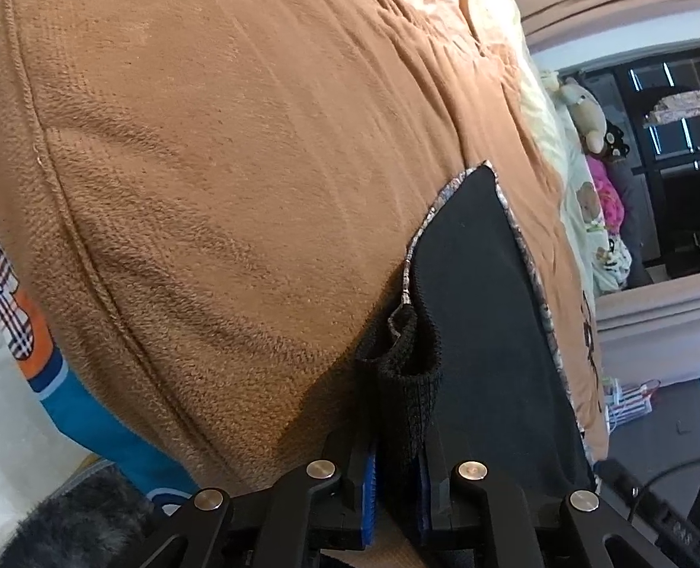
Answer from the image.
> Does point 157,212 fall at a range of less than 20 cm from the camera? Answer yes or no.
Yes.
> Does point 395,16 fall at a range of less than 20 cm from the camera? Answer yes or no.
No.
> Does point 408,154 fall at a range of less than 27 cm from the camera? Answer yes or no.
Yes.
> Does point 450,449 fall at a range of less than 4 cm from the camera? Answer yes or no.
No.
